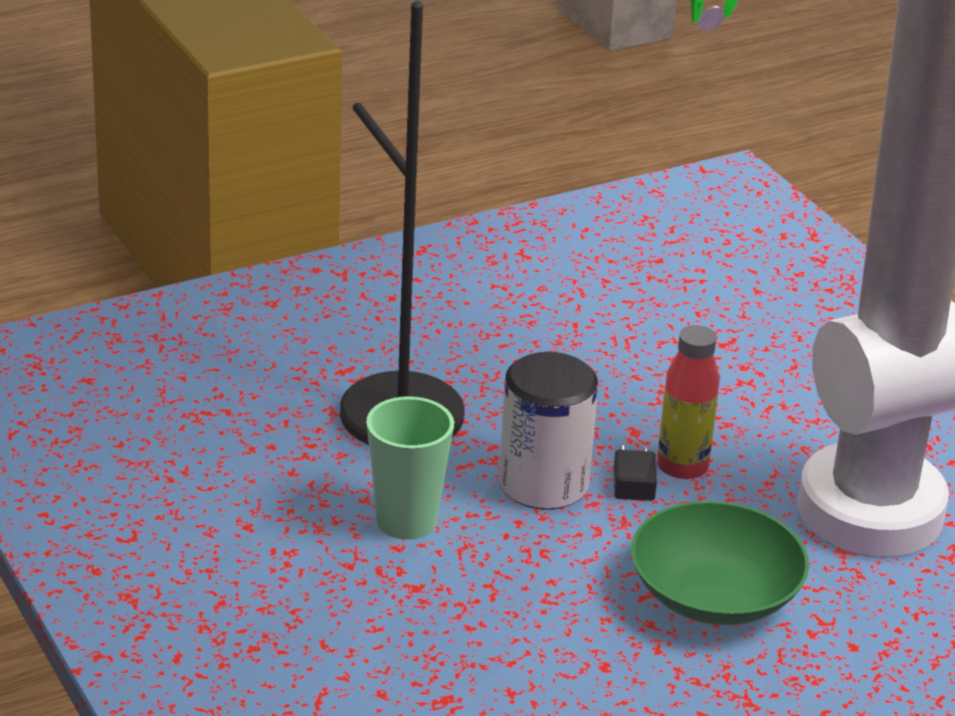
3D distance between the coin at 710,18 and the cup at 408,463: 48 cm.
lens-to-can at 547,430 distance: 190 cm.
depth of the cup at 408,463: 186 cm.
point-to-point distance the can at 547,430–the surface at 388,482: 13 cm.
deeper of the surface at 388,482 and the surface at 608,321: The surface at 608,321.
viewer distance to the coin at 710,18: 204 cm.
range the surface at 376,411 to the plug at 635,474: 23 cm.
